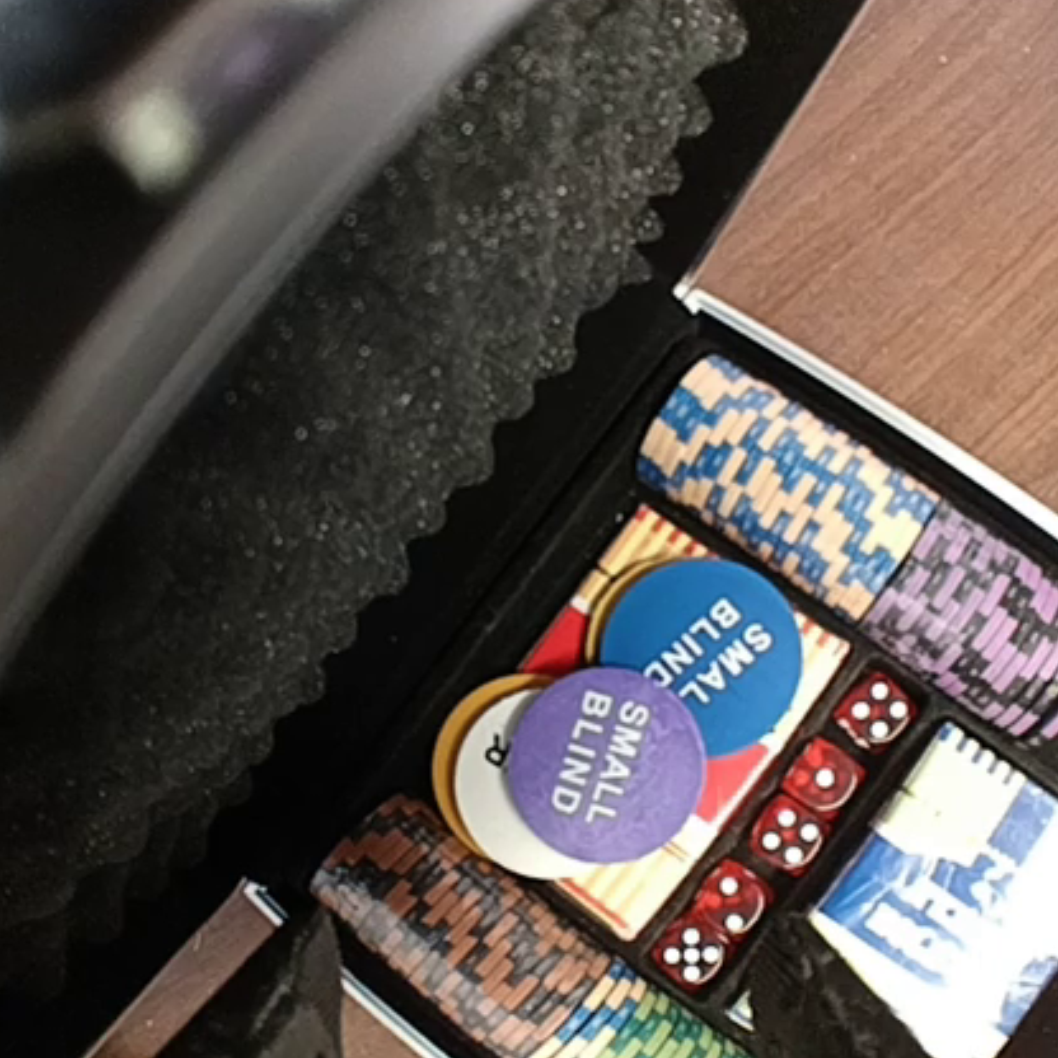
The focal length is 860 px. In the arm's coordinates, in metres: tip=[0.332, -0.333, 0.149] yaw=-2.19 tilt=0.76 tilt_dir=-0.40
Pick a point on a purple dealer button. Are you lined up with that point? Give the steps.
Purple dealer button: pixel (606, 756)
Where the gripper would land, going straight down: (637, 871)
Offset right in the picture ≈ -0.005 m
Offset up in the picture ≈ 0.028 m
Picture right, in the arm's axes = (cos(yaw), sin(yaw)) = (cos(-2.19), sin(-2.19)) = (-0.580, -0.814)
Picture up, in the arm's axes = (-sin(yaw), cos(yaw)) = (0.814, -0.580)
Move = offset right × picture right + offset up × picture up = -0.005 × (-0.580, -0.814) + 0.028 × (0.814, -0.580) = (0.026, -0.012) m
New position = tip + move = (0.332, -0.333) + (0.026, -0.012) = (0.358, -0.345) m
Distance to move = √(0.026² + (-0.012)²) = 0.029 m
Lined up (within 0.02 m)? 0.029 ≥ 0.02, so no
